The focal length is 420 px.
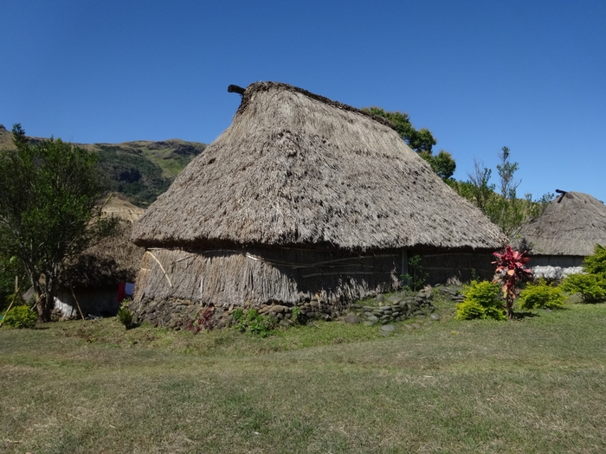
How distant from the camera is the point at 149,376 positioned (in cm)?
696

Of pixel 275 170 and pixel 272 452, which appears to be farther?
pixel 275 170

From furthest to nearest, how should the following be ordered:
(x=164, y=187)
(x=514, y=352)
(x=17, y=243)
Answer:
(x=164, y=187), (x=17, y=243), (x=514, y=352)

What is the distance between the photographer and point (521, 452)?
4273 mm

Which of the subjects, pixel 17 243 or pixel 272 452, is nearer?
pixel 272 452

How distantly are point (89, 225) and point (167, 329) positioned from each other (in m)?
6.62

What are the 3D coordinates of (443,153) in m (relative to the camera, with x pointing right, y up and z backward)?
(10.07, 5.27, -30.33)

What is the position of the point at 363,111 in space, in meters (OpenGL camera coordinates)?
(2.73, 5.25, -19.19)

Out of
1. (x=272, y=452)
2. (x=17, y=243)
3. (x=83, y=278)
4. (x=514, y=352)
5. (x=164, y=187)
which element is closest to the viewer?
(x=272, y=452)

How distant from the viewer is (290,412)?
5273mm

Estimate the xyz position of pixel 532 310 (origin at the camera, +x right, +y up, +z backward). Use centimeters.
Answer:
(688, -249, -1268)

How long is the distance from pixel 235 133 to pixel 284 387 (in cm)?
1121

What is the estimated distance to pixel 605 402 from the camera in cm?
534

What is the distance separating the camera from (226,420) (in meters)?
5.04

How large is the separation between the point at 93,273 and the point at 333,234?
429 inches

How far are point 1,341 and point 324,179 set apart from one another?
9.52 meters

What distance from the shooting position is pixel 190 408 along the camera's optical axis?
538cm

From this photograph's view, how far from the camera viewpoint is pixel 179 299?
12.4 metres

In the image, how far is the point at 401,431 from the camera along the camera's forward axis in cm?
472

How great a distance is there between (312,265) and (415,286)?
4335mm

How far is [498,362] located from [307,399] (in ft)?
11.8

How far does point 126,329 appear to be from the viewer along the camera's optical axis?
12.3m

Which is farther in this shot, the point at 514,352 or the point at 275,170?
the point at 275,170
